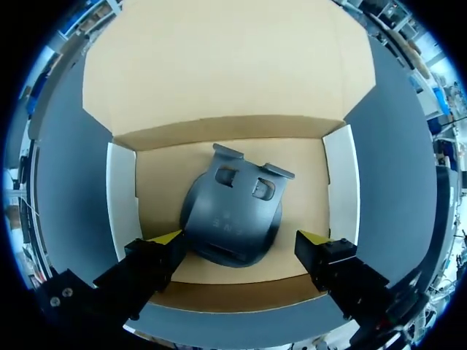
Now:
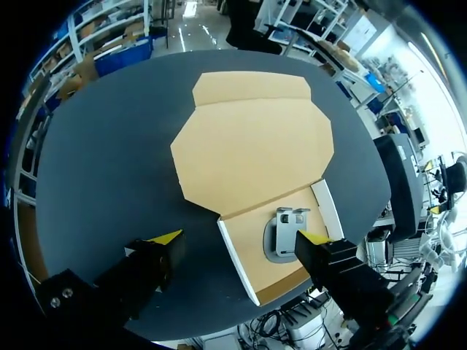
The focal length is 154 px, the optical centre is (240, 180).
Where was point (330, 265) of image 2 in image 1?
on the gripper
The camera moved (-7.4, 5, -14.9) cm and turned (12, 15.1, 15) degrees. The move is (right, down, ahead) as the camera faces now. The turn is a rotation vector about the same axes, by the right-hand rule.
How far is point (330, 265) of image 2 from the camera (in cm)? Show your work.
Match in image 1: it moves with the camera, so can't triangulate
Depth by eye ≈ 5.8 cm
